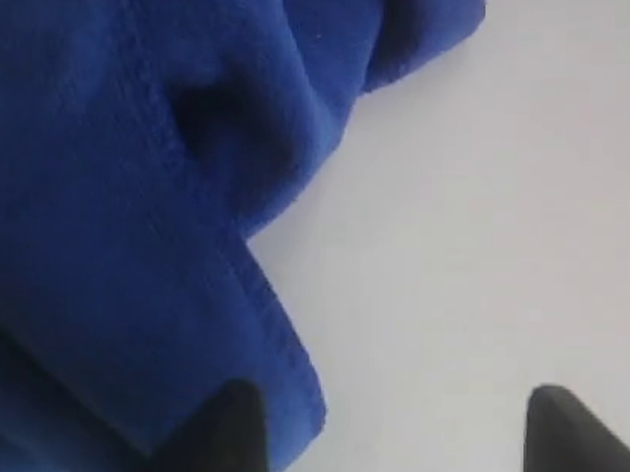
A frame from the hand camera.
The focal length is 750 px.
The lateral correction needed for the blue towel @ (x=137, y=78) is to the left.
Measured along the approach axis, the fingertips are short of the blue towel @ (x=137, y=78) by 2.9 cm.
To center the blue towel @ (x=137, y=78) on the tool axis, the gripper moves 4.3 cm to the left and 5.3 cm up.
